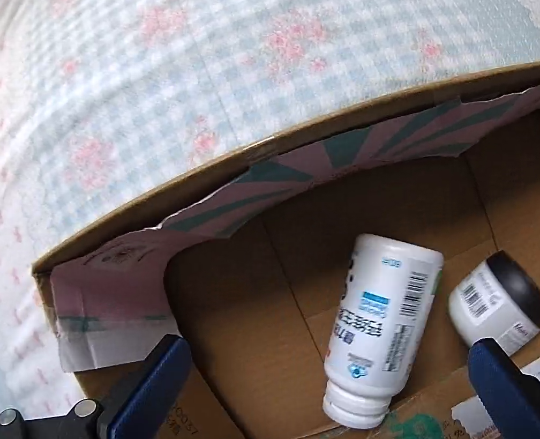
Input: How far is point 278,159 from where the picture was taken?
Output: Around 0.112 m
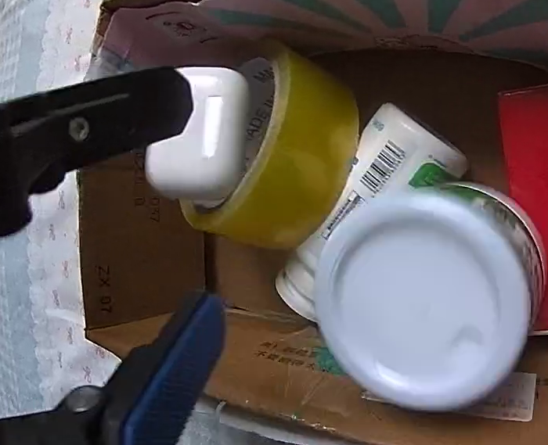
Input: How far is point 365,273 from where the picture was taken?
Output: Around 0.145 m
